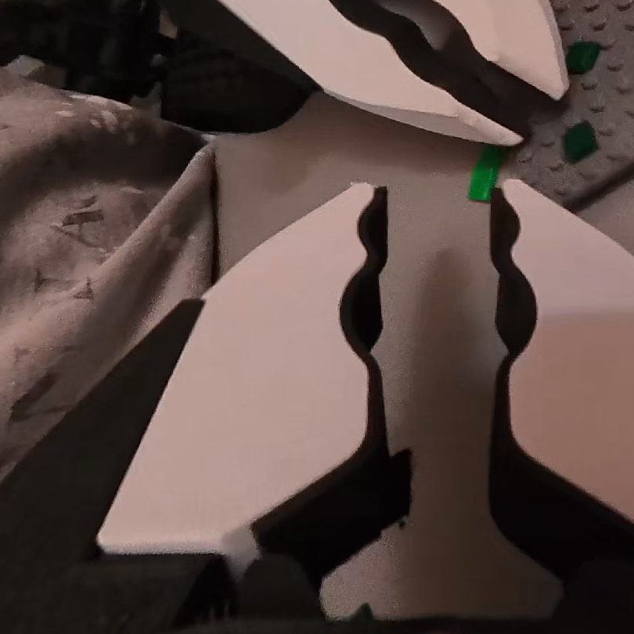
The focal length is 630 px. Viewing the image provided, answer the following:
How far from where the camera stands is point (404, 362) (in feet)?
0.675

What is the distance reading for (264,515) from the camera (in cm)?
7.0

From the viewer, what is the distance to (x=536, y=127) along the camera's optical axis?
0.538 feet

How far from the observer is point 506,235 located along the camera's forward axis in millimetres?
110

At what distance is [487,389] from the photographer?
176mm

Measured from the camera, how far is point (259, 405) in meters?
0.082

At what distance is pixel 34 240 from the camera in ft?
0.943

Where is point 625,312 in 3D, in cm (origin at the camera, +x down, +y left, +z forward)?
(-0.1, -4.5, 8.5)

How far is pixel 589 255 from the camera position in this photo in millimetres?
97

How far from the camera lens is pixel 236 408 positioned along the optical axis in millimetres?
82
